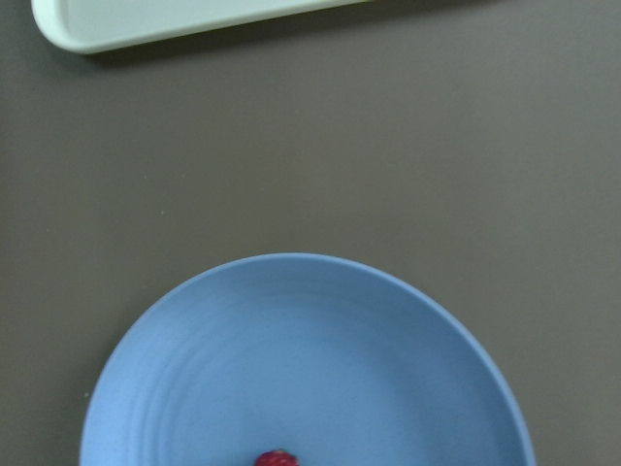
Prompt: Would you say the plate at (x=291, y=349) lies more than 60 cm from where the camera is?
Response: No.

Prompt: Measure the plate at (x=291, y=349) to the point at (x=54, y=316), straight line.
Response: Best guess: 14.9 cm.

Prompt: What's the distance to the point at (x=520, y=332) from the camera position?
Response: Approximately 22.5 cm.

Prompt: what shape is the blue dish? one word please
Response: round

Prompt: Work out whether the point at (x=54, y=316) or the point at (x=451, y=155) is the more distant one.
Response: That's the point at (x=54, y=316).

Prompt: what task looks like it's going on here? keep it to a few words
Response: moving food between dishes, perhaps

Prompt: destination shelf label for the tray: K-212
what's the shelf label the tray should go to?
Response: shelf label K-212

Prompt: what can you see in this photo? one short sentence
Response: there's a blue plate with a small red object on it, and part of a pale tray on a grey-brown surface.

